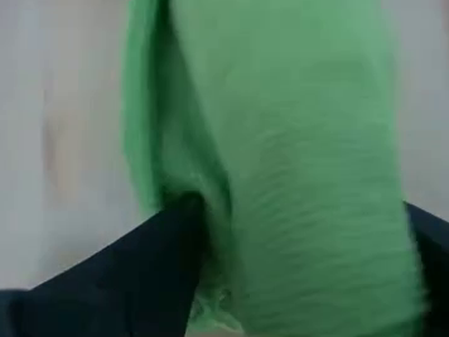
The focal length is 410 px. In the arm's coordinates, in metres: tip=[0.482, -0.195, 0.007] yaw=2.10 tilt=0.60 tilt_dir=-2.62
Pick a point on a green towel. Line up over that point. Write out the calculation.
Green towel: pixel (260, 78)
Spot straight below the gripper: (280, 210)
Gap right in the picture ≈ -0.006 m
Gap up in the picture ≈ 0.027 m
Picture right, in the arm's axes = (cos(yaw), sin(yaw)) = (cos(2.10), sin(2.10)) = (-0.505, 0.863)
Picture up, in the arm's axes = (-sin(yaw), cos(yaw)) = (-0.863, -0.505)
Move = gap right * picture right + gap up * picture up = -0.006 * (-0.505, 0.863) + 0.027 * (-0.863, -0.505) = (-0.020, -0.019) m
New position = tip + move = (0.482, -0.195) + (-0.020, -0.019) = (0.462, -0.214) m
Distance to move = sqrt((-0.020)^2 + (-0.019)^2) = 0.028 m
Already lined up (within 0.02 m)? 0.028 >= 0.02, so no
